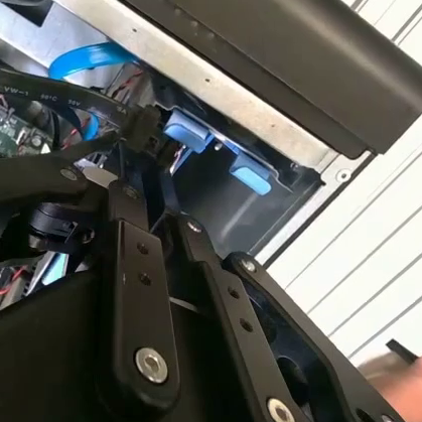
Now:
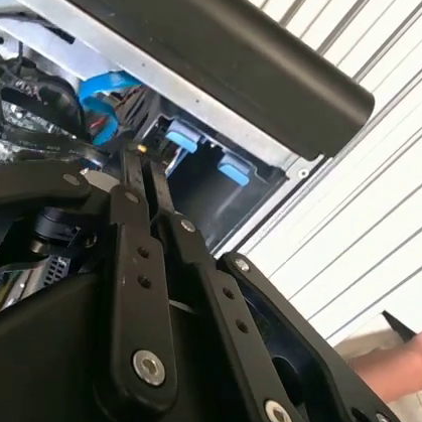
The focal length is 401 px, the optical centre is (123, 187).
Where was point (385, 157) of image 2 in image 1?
[394, 166]
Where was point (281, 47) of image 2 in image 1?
[318, 6]
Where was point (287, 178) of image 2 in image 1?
[322, 183]
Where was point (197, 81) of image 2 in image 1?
[208, 52]
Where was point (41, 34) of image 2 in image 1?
[2, 14]
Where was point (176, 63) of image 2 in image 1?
[180, 28]
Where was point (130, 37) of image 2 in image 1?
out of view
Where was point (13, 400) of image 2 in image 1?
on the gripper
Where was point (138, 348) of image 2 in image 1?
on the gripper
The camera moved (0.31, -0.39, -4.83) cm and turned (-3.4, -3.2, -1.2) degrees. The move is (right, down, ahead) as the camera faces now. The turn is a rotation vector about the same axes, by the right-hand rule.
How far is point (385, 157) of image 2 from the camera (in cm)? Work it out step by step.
In image 1: (394, 166)
Lens distortion: small
With the camera's turn undone = (394, 166) rotated by (3.4, 3.2, 1.2) degrees = (430, 147)
Parallax in x = 430 - 385 = 45 px
Pixels from centre = 430 - 123 = 307 px
Depth = (focal length · move right - pixels from centre · move ahead) / parallax = (401 · 0.31 - 307 · (-4.83)) / 45 = (124.31 - (-1482.81)) / 45 = 1607.12 / 45 = 35.7 cm
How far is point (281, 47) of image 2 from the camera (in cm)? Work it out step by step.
In image 1: (318, 6)
Lens distortion: small
With the camera's turn undone = (318, 6) rotated by (3.4, 3.2, 1.2) degrees = (357, -25)
Parallax in x = 357 - 281 = 76 px
Pixels from centre = 357 - 123 = 234 px
Depth = (focal length · move right - pixels from centre · move ahead) / parallax = (401 · 0.31 - 234 · (-4.83)) / 76 = (124.31 - (-1130.22)) / 76 = 1254.53 / 76 = 16.5 cm
